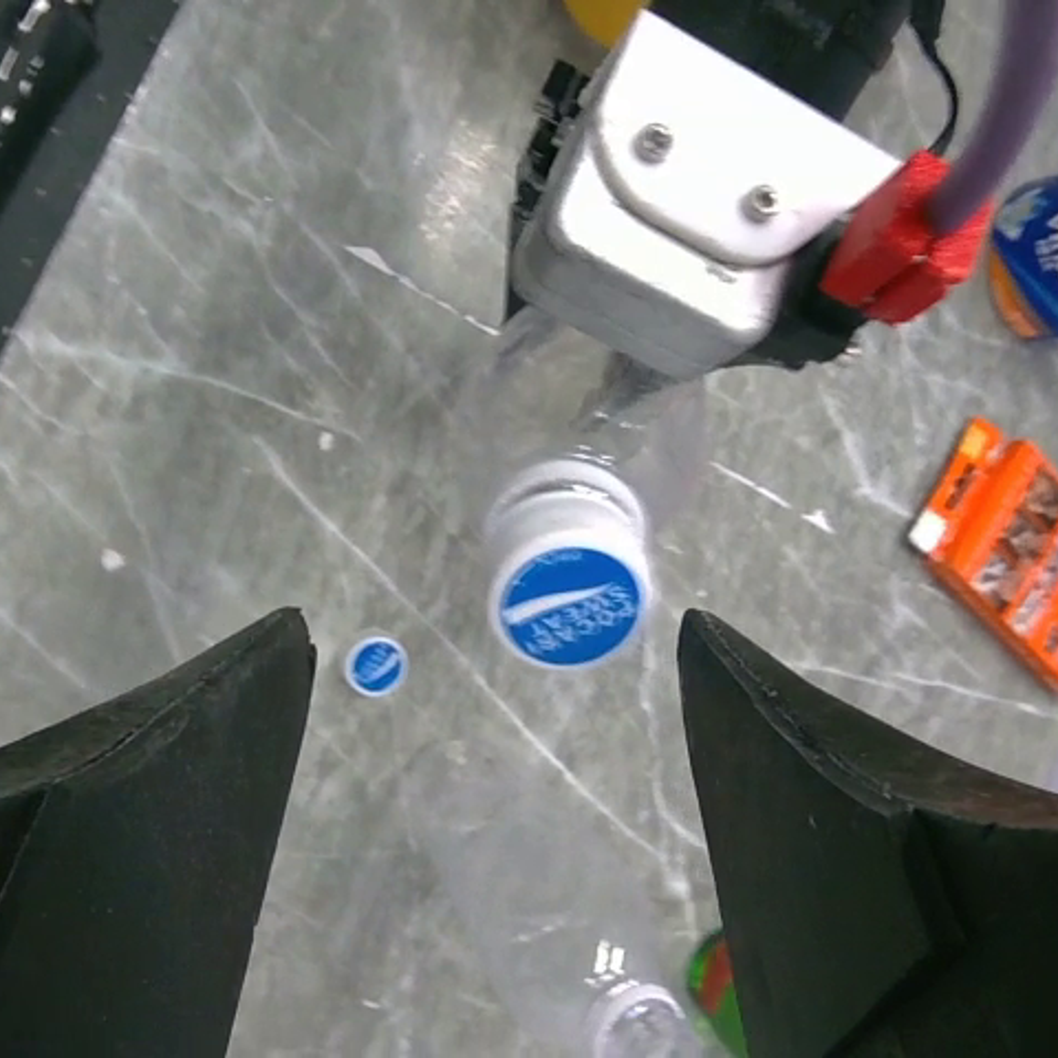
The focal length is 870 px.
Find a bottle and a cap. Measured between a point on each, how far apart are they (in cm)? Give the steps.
Bottle: at (580, 953), depth ≈ 30.7 cm
Cap: at (565, 530), depth ≈ 14.7 cm
Offset across the image ≈ 15.2 cm
Depth offset = 30.7 - 14.7 = 16.0 cm
Straight-line distance = √(offset across the image² + depth offset²) = √(15.2² + 16.0²) = 22.1 cm
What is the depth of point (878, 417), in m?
0.528
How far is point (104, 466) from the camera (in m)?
0.371
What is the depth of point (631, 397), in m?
0.177
